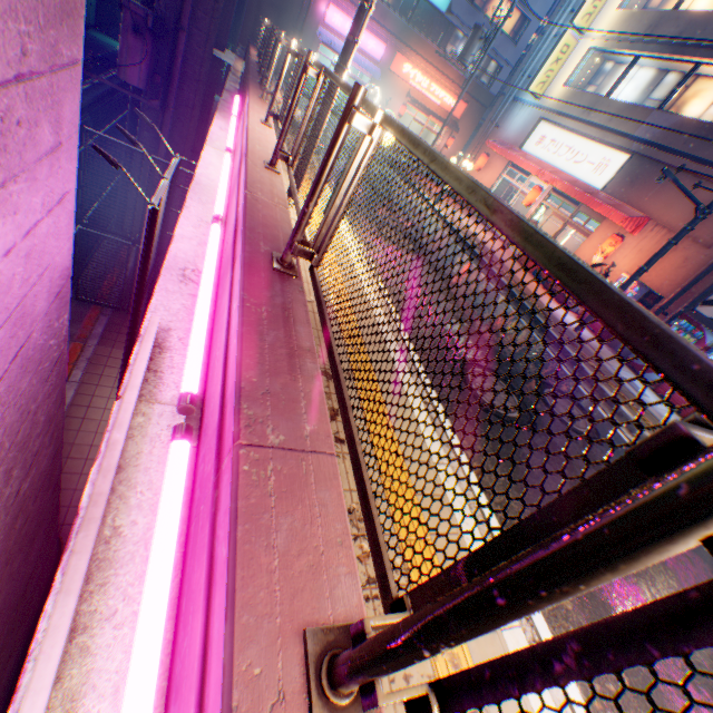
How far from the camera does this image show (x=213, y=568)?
134 cm

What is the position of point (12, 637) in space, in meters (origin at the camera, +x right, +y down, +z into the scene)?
(-4.16, 3.41, 4.32)

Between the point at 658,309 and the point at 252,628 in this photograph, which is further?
the point at 658,309

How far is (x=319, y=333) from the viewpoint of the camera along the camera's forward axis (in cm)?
427

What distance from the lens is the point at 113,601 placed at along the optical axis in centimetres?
155

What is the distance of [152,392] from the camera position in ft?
7.76

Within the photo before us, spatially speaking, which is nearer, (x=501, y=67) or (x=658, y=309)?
(x=658, y=309)

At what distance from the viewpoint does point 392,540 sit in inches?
107

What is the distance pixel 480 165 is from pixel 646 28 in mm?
7812

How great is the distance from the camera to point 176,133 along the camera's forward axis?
11.6 m

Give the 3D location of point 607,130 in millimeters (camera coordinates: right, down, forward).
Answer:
(10290, -9240, 14602)

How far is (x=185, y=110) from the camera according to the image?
1125 cm

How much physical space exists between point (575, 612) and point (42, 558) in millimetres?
6609

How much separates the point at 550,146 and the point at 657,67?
4228 mm

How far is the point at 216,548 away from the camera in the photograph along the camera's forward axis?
1366 mm

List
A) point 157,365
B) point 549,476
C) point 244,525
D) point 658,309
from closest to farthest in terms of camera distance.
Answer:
point 244,525 < point 157,365 < point 549,476 < point 658,309

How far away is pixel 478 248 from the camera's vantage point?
45.3 feet

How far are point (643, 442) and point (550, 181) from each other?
724 inches

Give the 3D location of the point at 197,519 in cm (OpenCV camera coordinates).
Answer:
(-82, 84, 184)

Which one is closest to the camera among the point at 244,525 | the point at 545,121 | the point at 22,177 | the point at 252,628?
the point at 252,628

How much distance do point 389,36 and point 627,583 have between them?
107 feet

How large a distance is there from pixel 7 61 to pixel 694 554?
854cm

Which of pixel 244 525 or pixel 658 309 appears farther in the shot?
pixel 658 309
